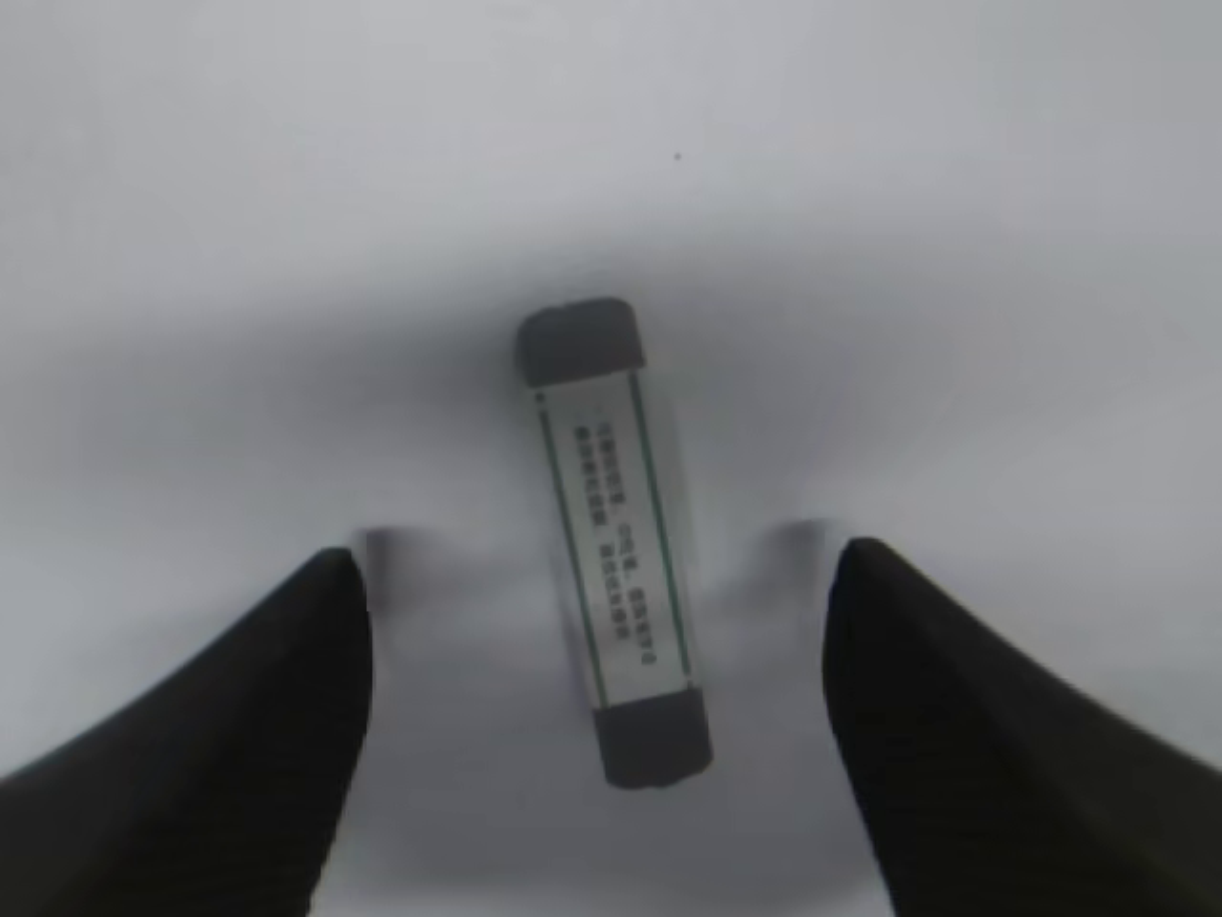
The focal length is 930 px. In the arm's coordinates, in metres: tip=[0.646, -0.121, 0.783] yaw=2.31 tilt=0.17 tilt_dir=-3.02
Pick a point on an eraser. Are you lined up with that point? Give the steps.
Eraser: at (615, 591)
Going straight down, the gripper lands at: (606, 620)
Offset right in the picture ≈ 0.001 m
Offset up in the picture ≈ 0.004 m
Picture right, in the arm's axes = (cos(yaw), sin(yaw)) = (cos(2.31), sin(2.31)) = (-0.674, 0.739)
Picture up, in the arm's axes = (-sin(yaw), cos(yaw)) = (-0.739, -0.674)
Move = offset right × picture right + offset up × picture up = 0.001 × (-0.674, 0.739) + 0.004 × (-0.739, -0.674) = (-0.004, -0.002) m
Goal = tip + move = (0.646, -0.121) + (-0.004, -0.002) = (0.642, -0.123) m
Distance to move = √((-0.004)² + (-0.002)²) = 0.004 m
Lined up (within 0.02 m)? 0.004 < 0.02, so yes
